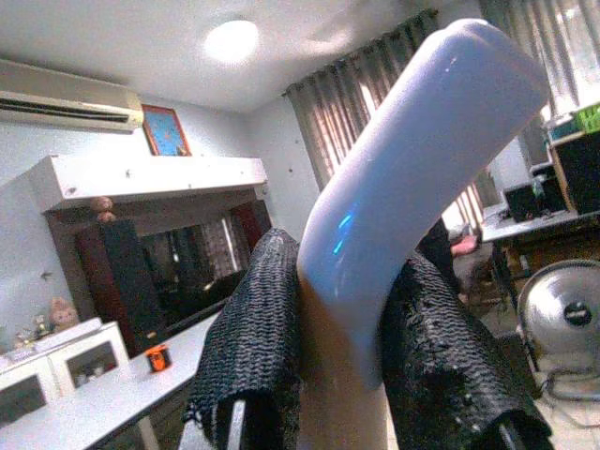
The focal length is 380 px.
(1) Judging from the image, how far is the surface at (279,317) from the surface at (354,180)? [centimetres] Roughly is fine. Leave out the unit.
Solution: 3
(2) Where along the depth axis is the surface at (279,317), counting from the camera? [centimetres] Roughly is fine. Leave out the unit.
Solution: 6
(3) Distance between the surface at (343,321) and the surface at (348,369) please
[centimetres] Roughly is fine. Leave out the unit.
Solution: 1
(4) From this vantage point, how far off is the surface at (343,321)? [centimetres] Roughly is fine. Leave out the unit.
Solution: 7
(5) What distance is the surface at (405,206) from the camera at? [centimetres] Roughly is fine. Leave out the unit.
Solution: 7
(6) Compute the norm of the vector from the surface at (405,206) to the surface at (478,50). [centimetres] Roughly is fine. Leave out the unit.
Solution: 3
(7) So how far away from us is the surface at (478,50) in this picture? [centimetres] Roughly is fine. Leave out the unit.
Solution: 6
